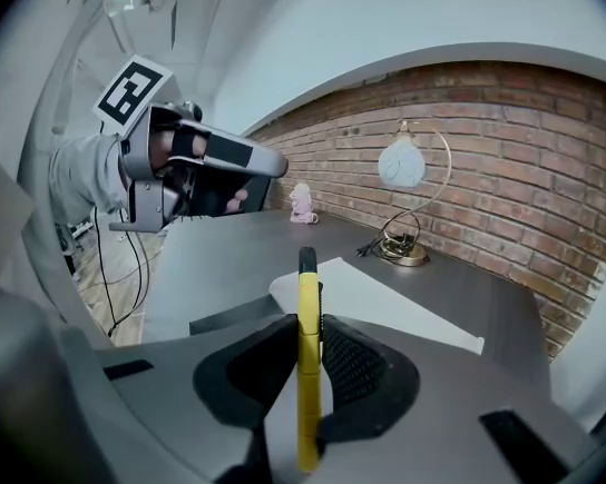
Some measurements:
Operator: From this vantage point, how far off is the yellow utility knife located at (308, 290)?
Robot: 11.5 cm
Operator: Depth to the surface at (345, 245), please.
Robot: 55.2 cm
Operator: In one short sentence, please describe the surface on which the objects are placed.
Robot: The objects are placed on a dark grey tabletop.
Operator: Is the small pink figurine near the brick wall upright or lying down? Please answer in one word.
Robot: Upright
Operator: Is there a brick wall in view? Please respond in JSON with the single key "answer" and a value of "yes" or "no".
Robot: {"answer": "yes"}
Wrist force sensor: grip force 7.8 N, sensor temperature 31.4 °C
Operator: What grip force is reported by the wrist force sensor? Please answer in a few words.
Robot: 7.8 N
